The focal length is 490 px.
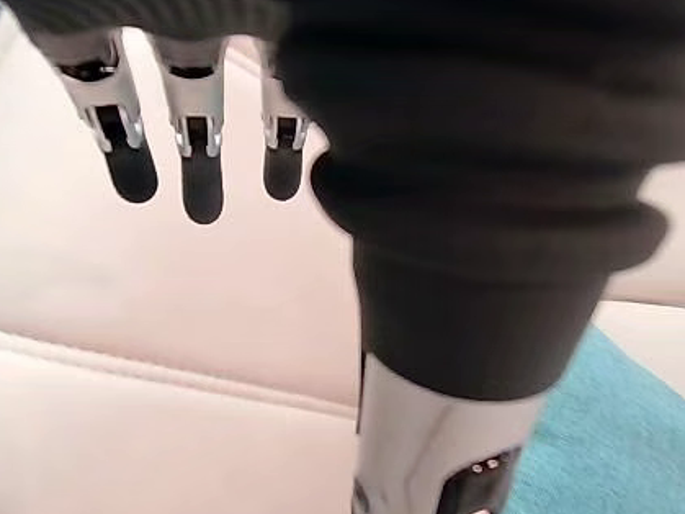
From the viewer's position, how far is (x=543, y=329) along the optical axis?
6.8cm

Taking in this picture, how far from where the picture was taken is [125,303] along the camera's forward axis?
0.744ft

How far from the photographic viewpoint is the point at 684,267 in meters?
0.594

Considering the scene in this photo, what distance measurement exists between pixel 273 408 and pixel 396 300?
21.2cm

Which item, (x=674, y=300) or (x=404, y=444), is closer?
(x=404, y=444)

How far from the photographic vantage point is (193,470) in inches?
9.02

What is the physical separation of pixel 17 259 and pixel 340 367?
0.610ft

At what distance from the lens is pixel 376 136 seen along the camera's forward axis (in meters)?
0.064

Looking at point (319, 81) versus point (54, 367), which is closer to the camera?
point (319, 81)

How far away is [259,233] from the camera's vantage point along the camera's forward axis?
0.270m

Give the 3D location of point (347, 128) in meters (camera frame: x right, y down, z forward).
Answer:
(0.000, -0.016, 0.065)

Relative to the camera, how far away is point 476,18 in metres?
0.056

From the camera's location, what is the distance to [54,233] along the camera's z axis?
0.227 m

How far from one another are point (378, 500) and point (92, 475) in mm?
176

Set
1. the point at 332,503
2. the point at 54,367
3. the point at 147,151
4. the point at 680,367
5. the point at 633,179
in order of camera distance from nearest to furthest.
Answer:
the point at 633,179 < the point at 147,151 < the point at 54,367 < the point at 332,503 < the point at 680,367

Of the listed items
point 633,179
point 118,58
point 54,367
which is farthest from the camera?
point 54,367

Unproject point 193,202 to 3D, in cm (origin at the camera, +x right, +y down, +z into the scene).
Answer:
(-5.3, -1.9, 17.1)

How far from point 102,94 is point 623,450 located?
341 millimetres

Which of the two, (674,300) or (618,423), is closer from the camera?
(618,423)

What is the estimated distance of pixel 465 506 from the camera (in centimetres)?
8.0

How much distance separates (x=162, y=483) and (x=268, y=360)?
0.082 m

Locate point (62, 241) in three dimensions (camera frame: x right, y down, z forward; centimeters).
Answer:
(-13.5, -0.8, 22.6)
